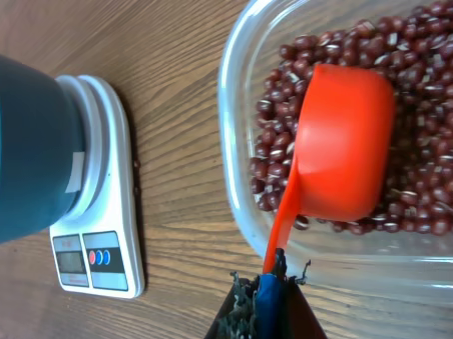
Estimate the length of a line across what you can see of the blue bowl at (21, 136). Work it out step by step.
True span ≈ 13.6 cm
Edge pixels: (21, 64), (21, 236)
Span in the image = 236 - 64 = 172 px
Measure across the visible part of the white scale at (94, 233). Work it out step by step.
True span ≈ 20.6 cm
Edge pixels: (78, 77), (101, 294)
Span in the image = √((101 - 78)² + (294 - 77)²) = 218 px
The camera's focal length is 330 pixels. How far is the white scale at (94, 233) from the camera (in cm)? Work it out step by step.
Depth = focal length · true span / span in the image = 330 · 20.6 / 218 = 31.2 cm
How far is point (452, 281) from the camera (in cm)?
15.2
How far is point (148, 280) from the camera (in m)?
0.292
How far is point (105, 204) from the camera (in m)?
0.292
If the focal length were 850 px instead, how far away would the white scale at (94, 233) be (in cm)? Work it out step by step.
Depth = focal length · true span / span in the image = 850 · 20.6 / 218 = 80.3 cm
